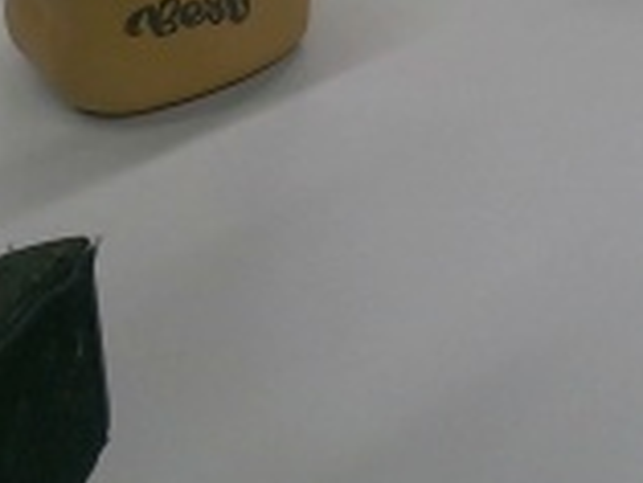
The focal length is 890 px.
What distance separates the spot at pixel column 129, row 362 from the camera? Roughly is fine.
20 centimeters
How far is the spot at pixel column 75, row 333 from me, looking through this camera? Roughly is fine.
9 centimeters
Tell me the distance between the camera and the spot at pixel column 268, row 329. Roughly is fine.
21 centimeters
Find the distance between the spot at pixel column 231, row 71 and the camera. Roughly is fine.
25 centimeters
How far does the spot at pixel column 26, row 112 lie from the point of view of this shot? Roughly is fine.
26 centimeters
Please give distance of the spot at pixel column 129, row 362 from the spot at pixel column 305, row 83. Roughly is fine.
10 centimeters
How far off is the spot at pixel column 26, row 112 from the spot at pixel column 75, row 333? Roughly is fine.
18 centimeters
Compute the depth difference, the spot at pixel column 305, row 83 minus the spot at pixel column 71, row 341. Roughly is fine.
17 centimeters
